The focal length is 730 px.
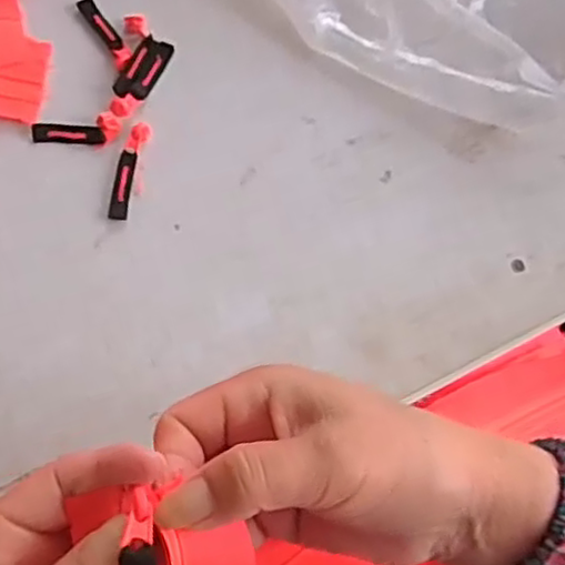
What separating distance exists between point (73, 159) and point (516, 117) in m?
0.288

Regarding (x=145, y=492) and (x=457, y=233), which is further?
(x=457, y=233)

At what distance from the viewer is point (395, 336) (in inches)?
18.13

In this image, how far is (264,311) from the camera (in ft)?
1.500

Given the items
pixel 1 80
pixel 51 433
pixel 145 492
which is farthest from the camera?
pixel 1 80

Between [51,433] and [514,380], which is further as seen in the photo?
[514,380]

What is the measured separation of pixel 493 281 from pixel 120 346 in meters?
0.238

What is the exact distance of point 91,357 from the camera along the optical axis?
1.454 feet

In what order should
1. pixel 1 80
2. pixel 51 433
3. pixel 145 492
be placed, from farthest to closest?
1. pixel 1 80
2. pixel 51 433
3. pixel 145 492

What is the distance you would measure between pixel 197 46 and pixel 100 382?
237mm

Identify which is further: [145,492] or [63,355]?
[63,355]

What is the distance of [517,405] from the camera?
0.468 metres

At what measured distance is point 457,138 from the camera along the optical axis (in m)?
0.497

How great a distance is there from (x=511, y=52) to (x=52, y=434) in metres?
0.384

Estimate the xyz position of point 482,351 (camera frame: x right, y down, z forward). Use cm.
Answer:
(12.3, 4.4, 46.1)

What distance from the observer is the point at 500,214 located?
484 mm

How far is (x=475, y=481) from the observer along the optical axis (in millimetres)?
257

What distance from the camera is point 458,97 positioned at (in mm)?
499

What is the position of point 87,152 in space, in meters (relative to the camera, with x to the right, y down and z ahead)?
(-0.128, -0.084, 0.473)

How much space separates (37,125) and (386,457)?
1.132ft

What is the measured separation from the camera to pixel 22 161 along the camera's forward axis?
46.8cm

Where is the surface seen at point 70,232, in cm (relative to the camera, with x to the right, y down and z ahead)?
(-13.6, -3.1, 46.0)

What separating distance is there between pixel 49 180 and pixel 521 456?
334 millimetres
